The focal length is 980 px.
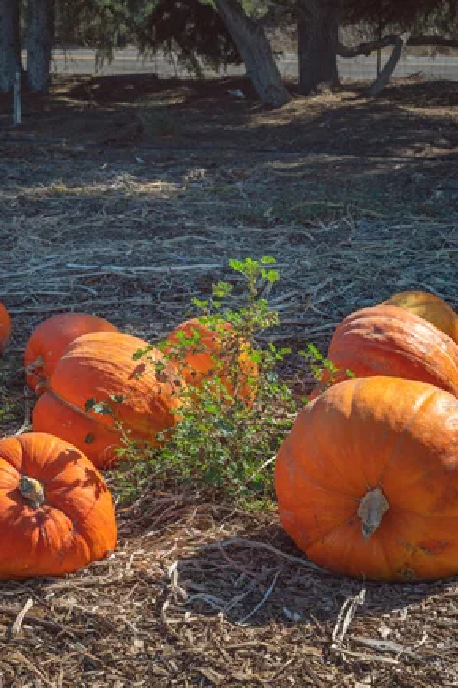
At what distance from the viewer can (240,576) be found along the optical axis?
118 inches

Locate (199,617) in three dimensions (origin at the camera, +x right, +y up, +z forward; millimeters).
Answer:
(-82, -762, 2755)

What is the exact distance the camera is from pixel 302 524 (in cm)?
303

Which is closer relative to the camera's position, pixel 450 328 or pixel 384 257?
pixel 450 328

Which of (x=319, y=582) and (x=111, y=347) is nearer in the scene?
(x=319, y=582)

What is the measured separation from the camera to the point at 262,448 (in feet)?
12.2

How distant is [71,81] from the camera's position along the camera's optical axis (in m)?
19.0

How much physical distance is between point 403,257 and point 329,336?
1.61 m

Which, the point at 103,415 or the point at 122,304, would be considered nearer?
the point at 103,415

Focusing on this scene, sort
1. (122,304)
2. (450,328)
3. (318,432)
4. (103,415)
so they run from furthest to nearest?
(122,304)
(450,328)
(103,415)
(318,432)

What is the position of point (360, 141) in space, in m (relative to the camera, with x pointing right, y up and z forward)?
(1.60, 2.46, 11.91)

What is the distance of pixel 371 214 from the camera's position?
26.6 ft

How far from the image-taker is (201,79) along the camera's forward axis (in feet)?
58.8

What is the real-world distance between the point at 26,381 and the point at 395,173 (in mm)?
6092

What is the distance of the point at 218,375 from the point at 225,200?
16.9ft

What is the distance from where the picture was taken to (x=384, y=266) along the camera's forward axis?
6.59m

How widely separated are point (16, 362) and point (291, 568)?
2483mm

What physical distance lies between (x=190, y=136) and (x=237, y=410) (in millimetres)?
9542

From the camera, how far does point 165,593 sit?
2.88 m

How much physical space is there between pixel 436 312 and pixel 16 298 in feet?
8.96

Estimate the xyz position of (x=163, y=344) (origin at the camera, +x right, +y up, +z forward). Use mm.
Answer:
(-255, 0, 3820)

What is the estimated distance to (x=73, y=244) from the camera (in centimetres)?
743

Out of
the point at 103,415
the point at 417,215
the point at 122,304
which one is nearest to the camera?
the point at 103,415
